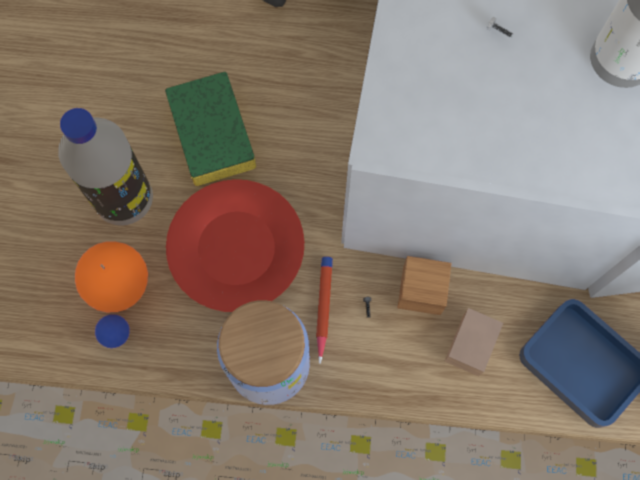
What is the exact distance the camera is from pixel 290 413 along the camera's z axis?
176.8cm

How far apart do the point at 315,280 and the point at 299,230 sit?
5.7 cm

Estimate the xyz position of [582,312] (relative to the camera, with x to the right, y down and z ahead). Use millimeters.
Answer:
(276, 76, 906)

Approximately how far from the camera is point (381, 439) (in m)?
1.75

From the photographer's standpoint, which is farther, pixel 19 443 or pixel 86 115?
pixel 19 443

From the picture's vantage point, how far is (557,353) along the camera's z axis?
90.4 centimetres

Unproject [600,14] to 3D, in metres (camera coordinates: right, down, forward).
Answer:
(0.250, -0.201, 0.769)

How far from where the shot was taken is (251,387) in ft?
2.58

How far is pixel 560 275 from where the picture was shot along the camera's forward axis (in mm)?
896

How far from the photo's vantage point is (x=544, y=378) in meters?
0.88

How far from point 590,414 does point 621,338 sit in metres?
0.09

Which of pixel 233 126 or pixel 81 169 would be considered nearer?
pixel 81 169

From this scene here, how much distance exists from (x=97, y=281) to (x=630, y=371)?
0.56 meters

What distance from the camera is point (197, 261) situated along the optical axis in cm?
93.1

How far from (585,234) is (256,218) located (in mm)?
355

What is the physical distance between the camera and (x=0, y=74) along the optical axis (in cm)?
100.3
